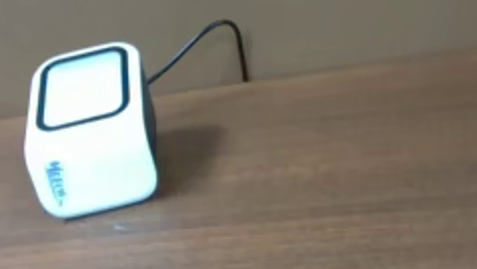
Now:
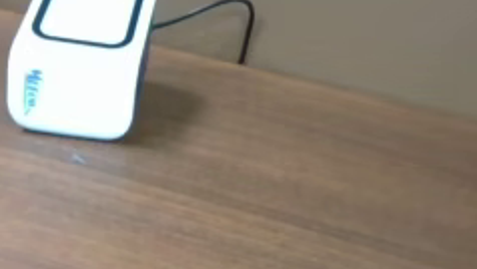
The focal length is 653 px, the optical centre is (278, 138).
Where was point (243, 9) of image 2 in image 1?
[227, 30]
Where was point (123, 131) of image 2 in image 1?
[152, 187]
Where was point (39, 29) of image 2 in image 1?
[43, 123]
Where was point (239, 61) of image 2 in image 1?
[243, 79]
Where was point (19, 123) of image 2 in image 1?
[57, 215]
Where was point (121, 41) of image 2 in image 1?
[120, 105]
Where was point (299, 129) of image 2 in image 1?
[318, 122]
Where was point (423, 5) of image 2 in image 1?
out of view
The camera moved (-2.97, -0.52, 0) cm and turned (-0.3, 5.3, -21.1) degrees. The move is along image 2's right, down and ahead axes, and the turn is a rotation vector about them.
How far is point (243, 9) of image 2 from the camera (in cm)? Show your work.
In image 1: (227, 30)
Lens distortion: small
Corrected for the turn = (227, 30) rotated by (0.3, -5.3, 21.1) degrees = (211, 3)
Disparity in x = 211 − 243 = -32 px
Pixels from centre = 211 − 278 = -67 px
Depth = (focal length × move right − pixels from centre × move ahead) / disparity = (653 × (-2.97) − (-67) × 0) / (-32) = (-1939.41 − 0) / (-32) = -1939.41 / (-32) = 60.6 cm
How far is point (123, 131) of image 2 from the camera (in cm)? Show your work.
In image 1: (152, 187)
Lens distortion: small
Corrected for the turn = (152, 187) rotated by (0.3, -5.3, 21.1) degrees = (81, 124)
Disparity in x = 81 − 123 = -42 px
Pixels from centre = 81 − 278 = -197 px
Depth = (focal length × move right − pixels from centre × move ahead) / disparity = (653 × (-2.97) − (-197) × 0) / (-42) = (-1939.41 − 0) / (-42) = -1939.41 / (-42) = 46.2 cm
